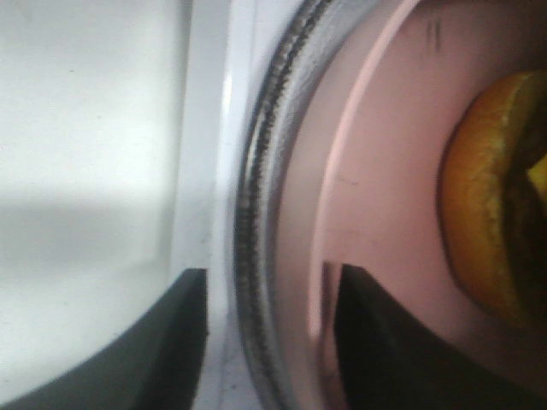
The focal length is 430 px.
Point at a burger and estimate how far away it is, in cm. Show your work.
Location: (488, 213)
Endpoints: (492, 84), (492, 313)
Size in the image = 313 - 84 = 229 px
Physical size: about 8.8 cm
Distance from the camera = focal length * physical size / size in the image = 430 * 8.8 / 229 = 16.5 cm
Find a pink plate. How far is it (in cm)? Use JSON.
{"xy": [385, 172], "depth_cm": 15.1}
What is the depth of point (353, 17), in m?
0.128
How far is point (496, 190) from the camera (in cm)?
15.0
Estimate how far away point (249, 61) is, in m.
0.123
